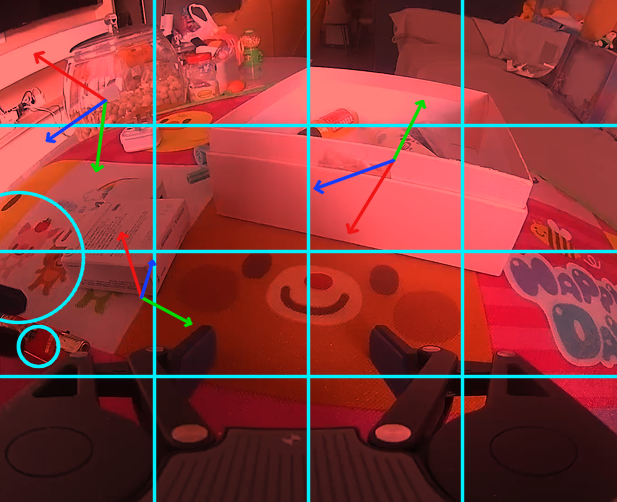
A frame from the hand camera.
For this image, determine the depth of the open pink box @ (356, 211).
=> 20.1 cm
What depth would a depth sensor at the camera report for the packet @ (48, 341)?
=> 14.5 cm
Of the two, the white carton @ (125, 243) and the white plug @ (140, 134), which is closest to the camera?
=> the white carton
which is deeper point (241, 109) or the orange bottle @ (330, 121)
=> the orange bottle @ (330, 121)
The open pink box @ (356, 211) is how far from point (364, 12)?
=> 409.5 cm
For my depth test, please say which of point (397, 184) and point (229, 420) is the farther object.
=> point (397, 184)
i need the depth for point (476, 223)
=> 17.7 cm
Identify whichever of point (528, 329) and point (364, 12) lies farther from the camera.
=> point (364, 12)
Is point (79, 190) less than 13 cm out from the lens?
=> no
